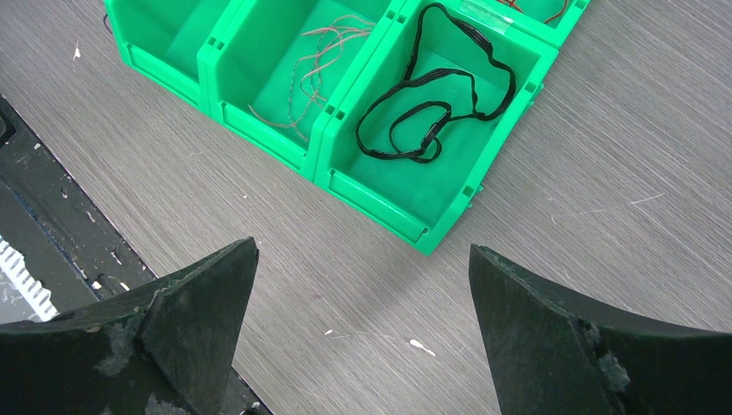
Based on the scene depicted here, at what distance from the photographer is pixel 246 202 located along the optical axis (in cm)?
38.2

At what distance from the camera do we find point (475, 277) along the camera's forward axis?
0.469 feet

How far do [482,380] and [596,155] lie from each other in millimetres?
229

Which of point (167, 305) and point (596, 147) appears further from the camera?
point (596, 147)

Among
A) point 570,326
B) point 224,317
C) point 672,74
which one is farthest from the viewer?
point 672,74

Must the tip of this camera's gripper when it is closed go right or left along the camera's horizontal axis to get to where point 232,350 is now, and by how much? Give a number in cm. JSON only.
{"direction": "left", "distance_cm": 4.4}

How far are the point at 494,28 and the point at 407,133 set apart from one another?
116mm

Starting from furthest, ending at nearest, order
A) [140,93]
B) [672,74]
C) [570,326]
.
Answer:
[140,93] > [672,74] > [570,326]

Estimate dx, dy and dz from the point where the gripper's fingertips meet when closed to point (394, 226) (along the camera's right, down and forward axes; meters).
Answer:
(0.025, -0.001, 0.170)

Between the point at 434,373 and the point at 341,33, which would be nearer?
the point at 434,373

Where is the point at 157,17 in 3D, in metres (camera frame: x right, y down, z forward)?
(-0.213, -0.193, 0.373)

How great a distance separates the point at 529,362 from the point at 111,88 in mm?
491

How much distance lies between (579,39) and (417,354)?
33.0 cm

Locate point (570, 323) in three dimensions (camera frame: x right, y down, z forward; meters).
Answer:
(0.042, 0.024, 0.076)

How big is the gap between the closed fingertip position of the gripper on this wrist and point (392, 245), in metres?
0.210

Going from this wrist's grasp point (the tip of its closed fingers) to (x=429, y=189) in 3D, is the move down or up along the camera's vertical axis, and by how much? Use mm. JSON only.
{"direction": "up", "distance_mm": 34}

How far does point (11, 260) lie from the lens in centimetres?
41.4

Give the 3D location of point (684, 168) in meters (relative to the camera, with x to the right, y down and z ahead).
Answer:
(0.278, -0.036, 0.325)

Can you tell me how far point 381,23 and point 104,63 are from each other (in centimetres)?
33.6

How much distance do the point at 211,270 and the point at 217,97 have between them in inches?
10.51

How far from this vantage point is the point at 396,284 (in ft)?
1.161

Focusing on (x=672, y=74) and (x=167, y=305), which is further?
(x=672, y=74)

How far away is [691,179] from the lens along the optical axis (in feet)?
1.061

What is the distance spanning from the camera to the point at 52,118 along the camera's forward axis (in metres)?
0.424

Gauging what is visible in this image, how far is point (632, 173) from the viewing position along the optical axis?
13.02 inches

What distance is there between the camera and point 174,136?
1.310 feet

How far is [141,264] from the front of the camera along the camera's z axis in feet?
1.291
